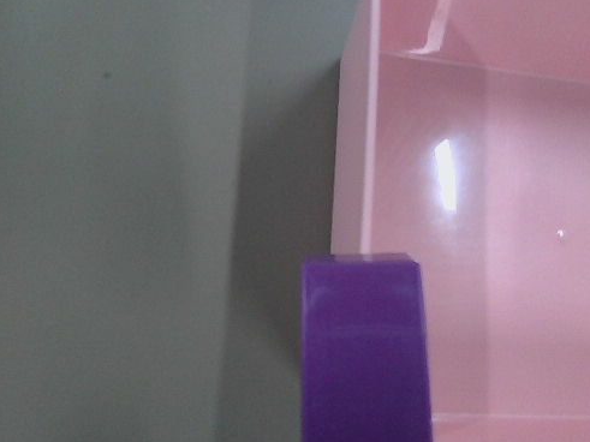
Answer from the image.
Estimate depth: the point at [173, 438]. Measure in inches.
Its depth is about 11.9 in.
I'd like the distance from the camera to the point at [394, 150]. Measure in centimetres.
Looks like 35.0 cm.
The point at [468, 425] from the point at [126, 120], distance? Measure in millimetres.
About 263 mm.
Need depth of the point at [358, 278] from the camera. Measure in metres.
It's about 0.115 m away.
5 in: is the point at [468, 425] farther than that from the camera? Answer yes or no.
yes
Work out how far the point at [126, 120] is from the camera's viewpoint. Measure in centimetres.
Maybe 33.2 cm.
